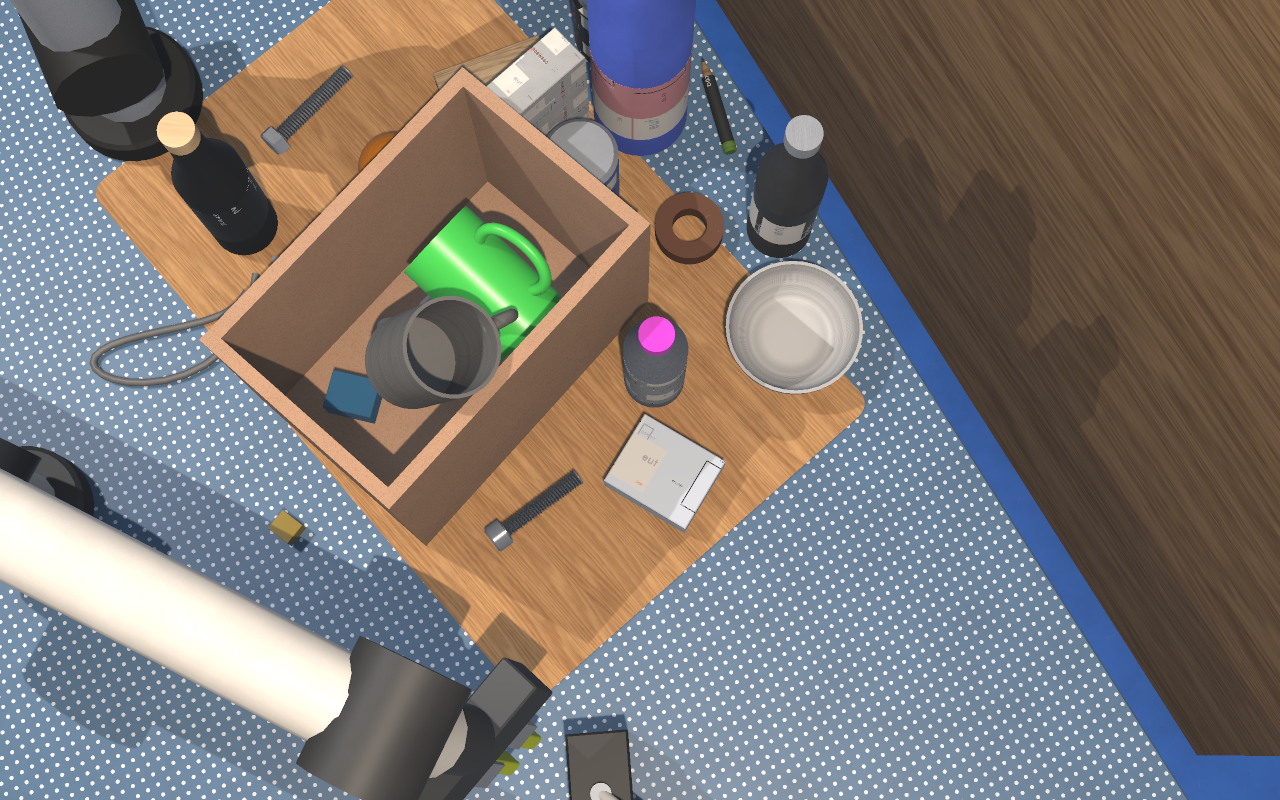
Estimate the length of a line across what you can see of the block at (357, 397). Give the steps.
Real size ≈ 4.9 cm
Endpoints: (327, 390), (380, 403)
Size in the image = √((380 − 327)² + (403 − 390)²) = 55 px
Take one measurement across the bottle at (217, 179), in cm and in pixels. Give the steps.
Real size ≈ 5.8 cm
Endpoints: (187, 204), (241, 160)
Size in the image = √((241 − 187)² + (204 − 160)²) = 70 px
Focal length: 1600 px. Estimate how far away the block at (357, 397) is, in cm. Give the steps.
Depth = focal length × real size ÷ size in the image = 1600 × 4.9 ÷ 55 = 142.5 cm
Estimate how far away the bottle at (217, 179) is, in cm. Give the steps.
Depth = focal length × real size ÷ size in the image = 1600 × 5.8 ÷ 70 = 132.6 cm
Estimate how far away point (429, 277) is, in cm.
129.4
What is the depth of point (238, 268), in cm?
147.2
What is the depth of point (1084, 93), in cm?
139.8
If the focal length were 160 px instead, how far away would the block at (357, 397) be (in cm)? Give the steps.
Depth = focal length × real size ÷ size in the image = 160 × 4.9 ÷ 55 = 14.3 cm
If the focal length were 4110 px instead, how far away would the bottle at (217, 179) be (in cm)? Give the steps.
Depth = focal length × real size ÷ size in the image = 4110 × 5.8 ÷ 70 = 340.5 cm
